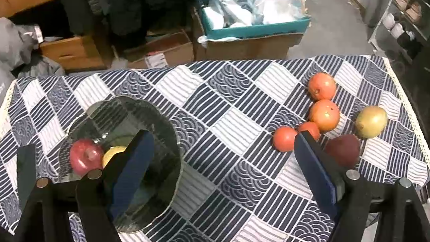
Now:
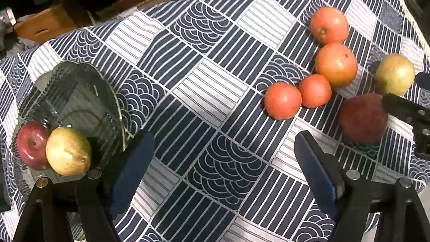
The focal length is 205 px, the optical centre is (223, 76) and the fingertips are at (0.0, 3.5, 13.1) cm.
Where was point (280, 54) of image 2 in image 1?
[285, 107]
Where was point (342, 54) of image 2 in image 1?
[329, 108]
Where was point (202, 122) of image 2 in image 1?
[230, 151]
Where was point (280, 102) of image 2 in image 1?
[283, 139]
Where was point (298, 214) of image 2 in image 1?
[295, 216]
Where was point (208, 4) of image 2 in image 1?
[235, 66]
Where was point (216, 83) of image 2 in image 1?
[240, 125]
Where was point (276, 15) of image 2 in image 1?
[283, 78]
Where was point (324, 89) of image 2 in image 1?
[315, 132]
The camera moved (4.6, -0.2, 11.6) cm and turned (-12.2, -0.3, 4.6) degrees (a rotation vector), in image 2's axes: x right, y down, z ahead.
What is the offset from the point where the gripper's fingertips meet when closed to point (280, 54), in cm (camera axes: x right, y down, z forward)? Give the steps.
Same point in image 1: (285, 107)
Lens distortion: small
With the camera's turn undone = (285, 107) rotated by (12.2, 0.3, -4.6) degrees = (286, 58)
Shift in x = 286 - 280 = 6 px, too small to triangulate
Depth by eye ≈ 29.7 cm
Right of the camera ≈ 8.6 cm
Down from the camera ≈ -3.2 cm
From the fingertips = (right, down, depth) - fingertips = (8.6, -3.2, 29.7) - (0.0, 3.5, 13.1) = (8.6, -6.7, 16.6) cm
Between the fingers? no
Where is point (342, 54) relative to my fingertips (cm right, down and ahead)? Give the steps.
Same point in image 1: (329, 108)
Lens distortion: significant, but it mostly cancels in the depth
With the camera's turn undone = (329, 108) rotated by (12.2, 0.3, -4.6) degrees = (330, 56)
Shift in x = 330 - 342 = -12 px
Pixels from centre = 330 - 223 = 107 px
Depth = (focal length · move right - pixels from centre · move ahead) / shift = (205 · 4.6 - 107 · 11.6) / (-12) = (943 - 1241.2) / (-12) = -298.2 / (-12) = 24.8 cm
Right of the camera ≈ 16.5 cm
Down from the camera ≈ -3.0 cm
From the fingertips = (right, down, depth) - fingertips = (16.5, -3.0, 24.8) - (0.0, 3.5, 13.1) = (16.5, -6.5, 11.7) cm
Between the fingers? no
